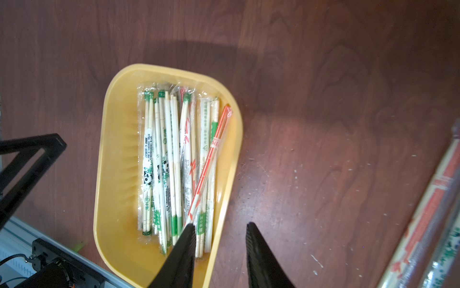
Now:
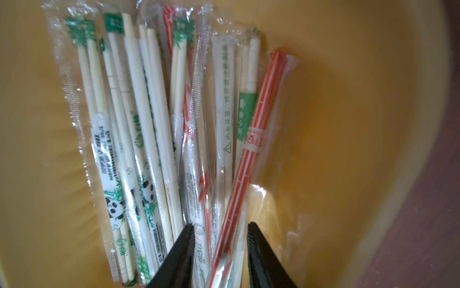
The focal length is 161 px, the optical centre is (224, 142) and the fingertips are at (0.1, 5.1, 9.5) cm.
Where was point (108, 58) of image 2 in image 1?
[156, 106]
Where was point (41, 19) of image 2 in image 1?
[134, 91]
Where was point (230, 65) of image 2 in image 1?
[207, 110]
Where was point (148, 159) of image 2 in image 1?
[167, 150]
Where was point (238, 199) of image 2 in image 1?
[205, 170]
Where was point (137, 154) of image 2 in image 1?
[162, 147]
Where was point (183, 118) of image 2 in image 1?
[185, 132]
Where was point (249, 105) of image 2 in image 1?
[214, 128]
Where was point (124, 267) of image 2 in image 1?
[145, 219]
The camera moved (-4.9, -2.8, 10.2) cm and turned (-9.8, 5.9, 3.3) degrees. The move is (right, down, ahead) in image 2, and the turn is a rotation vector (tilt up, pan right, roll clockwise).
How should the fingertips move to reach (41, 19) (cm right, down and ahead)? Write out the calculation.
In image 1: (134, 91)
Lens distortion: small
With the camera's turn undone = (134, 91) rotated by (9.8, -5.9, -3.3) degrees = (99, 60)
Disparity in x = 99 - 41 = 58 px
Pixels from centre = 99 - 224 = -125 px
Depth = (focal length * move right - pixels from centre * move ahead) / disparity = (161 * (-4.9) - (-125) * 10.2) / 58 = (-788.9 - (-1275)) / 58 = 486.1 / 58 = 8.4 cm
Right of the camera ≈ -9.5 cm
Down from the camera ≈ -6.0 cm
From the fingertips = (right, down, depth) - fingertips = (-9.5, -6.0, 8.4) - (0.1, 5.1, 9.5) = (-9.6, -11.1, -1.1) cm
Between the fingers? no
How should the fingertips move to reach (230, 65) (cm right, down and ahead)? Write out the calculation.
In image 1: (207, 110)
Lens distortion: small
With the camera's turn undone = (207, 110) rotated by (9.8, -5.9, -3.3) degrees = (186, 81)
Disparity in x = 186 - 230 = -44 px
Pixels from centre = 186 - 224 = -38 px
Depth = (focal length * move right - pixels from centre * move ahead) / disparity = (161 * (-4.9) - (-38) * 10.2) / (-44) = (-788.9 - (-387.6)) / (-44) = -401.3 / (-44) = 9.1 cm
Right of the camera ≈ 0.3 cm
Down from the camera ≈ -4.1 cm
From the fingertips = (right, down, depth) - fingertips = (0.3, -4.1, 9.1) - (0.1, 5.1, 9.5) = (0.2, -9.2, -0.4) cm
Between the fingers? no
